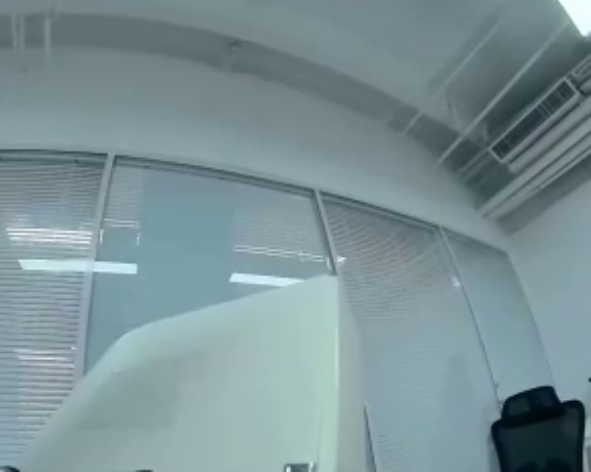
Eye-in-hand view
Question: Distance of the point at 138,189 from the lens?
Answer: The camera sees the point at 138,189 at a depth of 1.29 m.

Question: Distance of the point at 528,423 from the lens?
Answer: The camera sees the point at 528,423 at a depth of 1.19 m.

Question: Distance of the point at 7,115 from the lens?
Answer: The camera sees the point at 7,115 at a depth of 1.23 m.

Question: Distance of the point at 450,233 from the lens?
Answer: The camera sees the point at 450,233 at a depth of 2.27 m.

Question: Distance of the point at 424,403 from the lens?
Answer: The camera sees the point at 424,403 at a depth of 1.26 m.

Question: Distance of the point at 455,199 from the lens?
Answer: The camera sees the point at 455,199 at a depth of 2.63 m.

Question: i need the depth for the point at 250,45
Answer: In camera coordinates, the point at 250,45 has a depth of 2.14 m.

